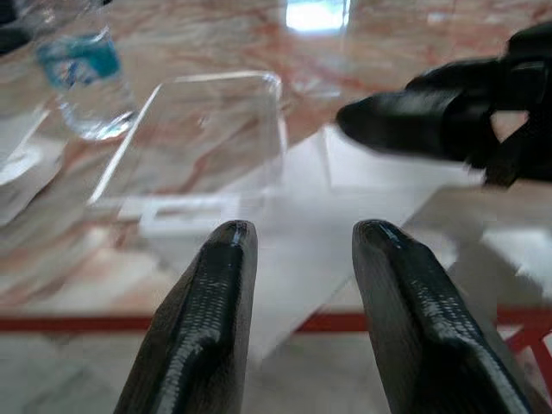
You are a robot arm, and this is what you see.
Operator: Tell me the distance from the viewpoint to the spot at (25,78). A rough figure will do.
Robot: about 39 cm
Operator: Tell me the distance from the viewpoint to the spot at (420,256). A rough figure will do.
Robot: about 7 cm
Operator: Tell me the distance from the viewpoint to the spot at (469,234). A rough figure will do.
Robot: about 17 cm
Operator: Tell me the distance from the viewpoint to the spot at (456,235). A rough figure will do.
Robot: about 17 cm
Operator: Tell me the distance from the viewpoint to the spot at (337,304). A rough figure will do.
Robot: about 15 cm
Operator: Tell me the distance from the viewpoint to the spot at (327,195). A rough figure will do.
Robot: about 20 cm
